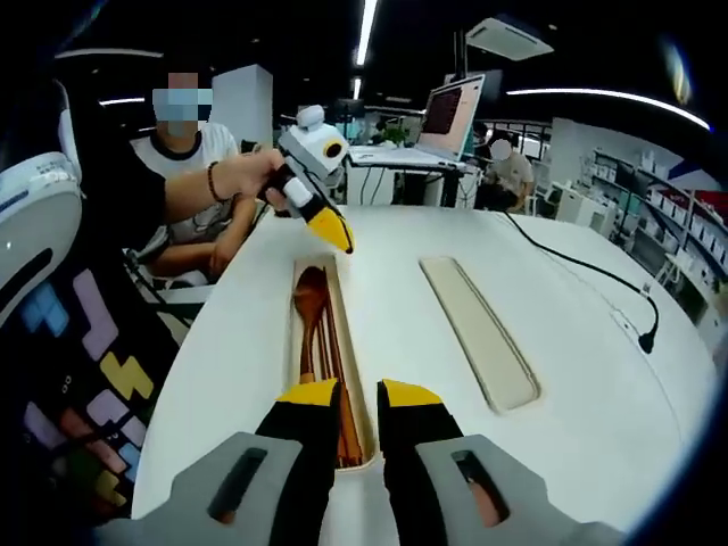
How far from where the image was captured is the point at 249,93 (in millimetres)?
2949

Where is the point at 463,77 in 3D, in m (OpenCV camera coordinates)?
(0.299, -0.570, 0.482)

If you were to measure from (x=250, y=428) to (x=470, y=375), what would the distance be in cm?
17.5

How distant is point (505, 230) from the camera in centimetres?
47.5

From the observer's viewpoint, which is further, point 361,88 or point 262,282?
point 361,88

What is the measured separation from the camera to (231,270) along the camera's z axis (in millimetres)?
301

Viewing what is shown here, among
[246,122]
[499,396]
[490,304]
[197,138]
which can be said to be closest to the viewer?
[499,396]

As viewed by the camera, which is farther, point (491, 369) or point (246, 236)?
point (246, 236)

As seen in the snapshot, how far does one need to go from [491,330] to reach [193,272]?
1.993 feet

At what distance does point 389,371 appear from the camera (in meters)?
0.18

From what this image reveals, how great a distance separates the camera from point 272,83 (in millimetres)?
3496

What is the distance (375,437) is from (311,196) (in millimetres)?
232

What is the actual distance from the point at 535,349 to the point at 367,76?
209.65 inches

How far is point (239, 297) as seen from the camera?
25.2 centimetres

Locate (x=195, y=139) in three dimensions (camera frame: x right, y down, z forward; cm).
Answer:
(-44.7, -35.7, 45.5)

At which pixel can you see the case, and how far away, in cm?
(324, 365), 18.2 cm

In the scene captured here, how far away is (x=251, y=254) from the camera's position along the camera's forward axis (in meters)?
0.34

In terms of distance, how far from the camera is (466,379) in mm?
170

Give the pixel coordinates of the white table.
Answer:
(569, 375)
